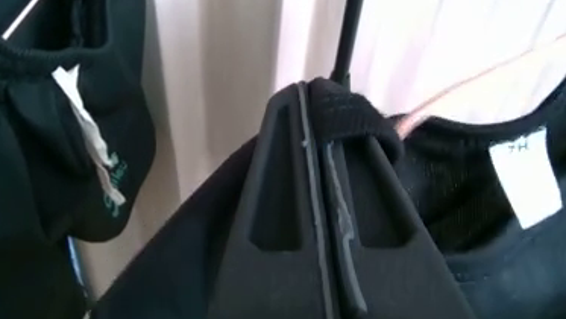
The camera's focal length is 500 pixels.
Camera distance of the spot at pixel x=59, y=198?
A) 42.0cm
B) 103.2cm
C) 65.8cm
A)
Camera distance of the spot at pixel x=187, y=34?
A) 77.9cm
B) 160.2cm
A)
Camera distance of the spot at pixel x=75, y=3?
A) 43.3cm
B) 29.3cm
A)
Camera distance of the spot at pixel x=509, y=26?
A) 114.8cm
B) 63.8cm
A)
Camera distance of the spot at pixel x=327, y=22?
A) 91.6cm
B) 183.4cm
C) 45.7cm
A)
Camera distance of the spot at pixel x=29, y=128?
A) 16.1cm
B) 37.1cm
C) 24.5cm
B)
